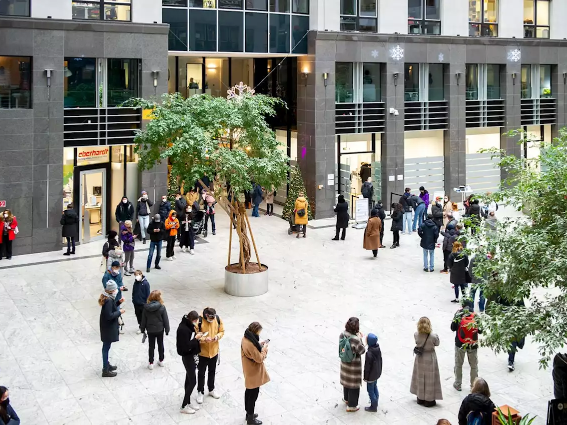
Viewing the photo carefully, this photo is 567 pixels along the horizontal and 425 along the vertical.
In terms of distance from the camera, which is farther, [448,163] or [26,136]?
[448,163]

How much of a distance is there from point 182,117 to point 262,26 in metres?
11.1

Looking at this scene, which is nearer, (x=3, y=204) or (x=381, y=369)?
(x=381, y=369)

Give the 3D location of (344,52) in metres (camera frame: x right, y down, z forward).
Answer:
(2.40, -6.31, 30.82)

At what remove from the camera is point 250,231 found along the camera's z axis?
2027cm

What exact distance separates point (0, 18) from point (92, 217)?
23.0 feet

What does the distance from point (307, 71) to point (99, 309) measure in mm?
14902

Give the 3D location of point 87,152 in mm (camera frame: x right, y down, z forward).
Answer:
(-6554, -2018, 26317)

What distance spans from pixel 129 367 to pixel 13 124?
39.3ft

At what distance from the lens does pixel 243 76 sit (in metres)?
35.1

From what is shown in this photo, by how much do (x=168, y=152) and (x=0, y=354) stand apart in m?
6.10

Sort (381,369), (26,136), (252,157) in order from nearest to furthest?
(381,369)
(252,157)
(26,136)

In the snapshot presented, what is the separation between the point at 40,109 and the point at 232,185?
8611 mm

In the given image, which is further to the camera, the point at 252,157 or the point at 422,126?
the point at 422,126

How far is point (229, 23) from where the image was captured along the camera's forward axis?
28788mm

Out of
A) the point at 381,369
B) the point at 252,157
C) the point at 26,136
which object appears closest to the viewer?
the point at 381,369

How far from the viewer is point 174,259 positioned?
24123 millimetres

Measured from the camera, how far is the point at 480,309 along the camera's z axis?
18.8 metres

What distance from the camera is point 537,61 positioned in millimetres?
35622

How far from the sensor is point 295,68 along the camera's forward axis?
3164 cm

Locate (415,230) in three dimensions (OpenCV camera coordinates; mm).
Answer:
(4810, 674, 28548)

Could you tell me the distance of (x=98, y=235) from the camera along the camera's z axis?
27.0 m

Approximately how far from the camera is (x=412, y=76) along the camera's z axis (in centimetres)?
3276
